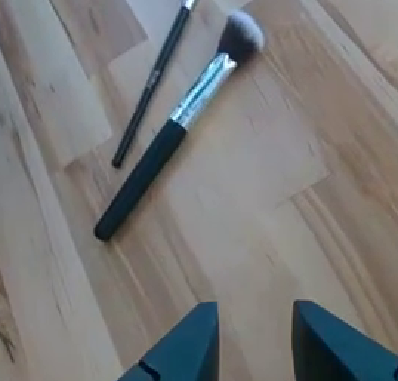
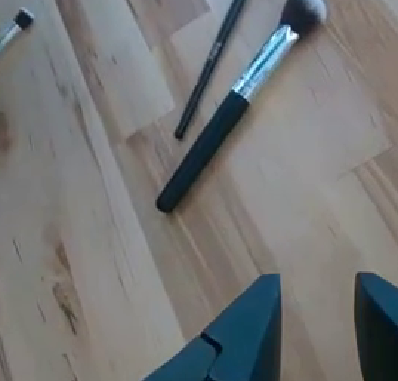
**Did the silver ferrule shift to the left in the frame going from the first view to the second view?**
No

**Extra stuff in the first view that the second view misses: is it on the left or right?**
Right

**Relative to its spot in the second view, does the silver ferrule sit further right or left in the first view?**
Left

